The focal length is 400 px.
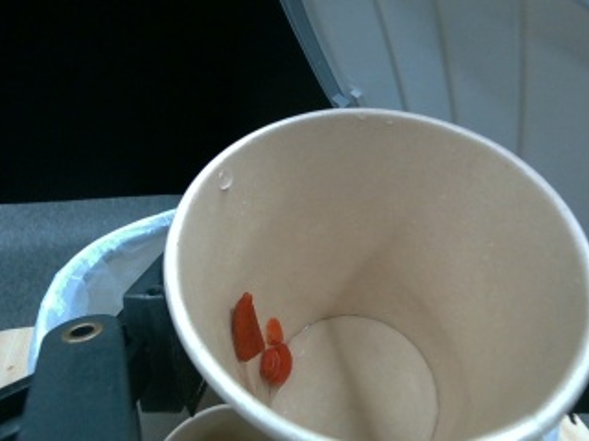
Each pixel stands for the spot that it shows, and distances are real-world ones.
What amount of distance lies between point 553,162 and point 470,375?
0.08m

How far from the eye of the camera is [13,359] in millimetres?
404

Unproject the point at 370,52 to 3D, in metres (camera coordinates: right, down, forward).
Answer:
(0.036, -0.079, 0.185)

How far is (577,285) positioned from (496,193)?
1.03 inches

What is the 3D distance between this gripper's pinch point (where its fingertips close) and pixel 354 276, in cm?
3.1

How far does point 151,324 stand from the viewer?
72 millimetres

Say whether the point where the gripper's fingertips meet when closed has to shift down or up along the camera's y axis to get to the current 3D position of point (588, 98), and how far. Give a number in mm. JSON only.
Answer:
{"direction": "up", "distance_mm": 38}

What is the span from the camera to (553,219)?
7.5 cm

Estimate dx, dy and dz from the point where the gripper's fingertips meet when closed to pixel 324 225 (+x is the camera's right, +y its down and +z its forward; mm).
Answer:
(-8, -5, 6)

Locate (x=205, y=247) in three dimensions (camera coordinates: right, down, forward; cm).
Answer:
(-1.8, 0.5, 8.4)

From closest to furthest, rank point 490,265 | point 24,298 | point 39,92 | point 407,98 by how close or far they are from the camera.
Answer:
point 490,265 → point 407,98 → point 39,92 → point 24,298

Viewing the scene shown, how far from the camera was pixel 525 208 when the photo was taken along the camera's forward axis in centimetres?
8.1

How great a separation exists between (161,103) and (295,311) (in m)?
1.08

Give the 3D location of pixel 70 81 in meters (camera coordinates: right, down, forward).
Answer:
(-0.557, -0.349, 1.038)

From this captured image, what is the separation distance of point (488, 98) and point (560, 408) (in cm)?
11.4

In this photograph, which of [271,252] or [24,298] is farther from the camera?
[24,298]

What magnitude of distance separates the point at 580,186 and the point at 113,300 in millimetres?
211

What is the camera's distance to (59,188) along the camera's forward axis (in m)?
1.26

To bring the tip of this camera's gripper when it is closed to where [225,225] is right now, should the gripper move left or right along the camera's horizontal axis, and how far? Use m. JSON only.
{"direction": "left", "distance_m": 0.032}

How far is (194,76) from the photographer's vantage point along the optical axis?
1.05 metres

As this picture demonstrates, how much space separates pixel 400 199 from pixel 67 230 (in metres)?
1.52

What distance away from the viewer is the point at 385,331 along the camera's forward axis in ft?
0.48

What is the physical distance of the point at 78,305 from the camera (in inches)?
7.02

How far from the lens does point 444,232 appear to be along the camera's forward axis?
104 mm

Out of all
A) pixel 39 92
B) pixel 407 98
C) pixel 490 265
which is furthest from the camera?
pixel 39 92

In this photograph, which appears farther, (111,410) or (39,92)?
(39,92)

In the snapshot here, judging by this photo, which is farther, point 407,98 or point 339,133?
point 407,98
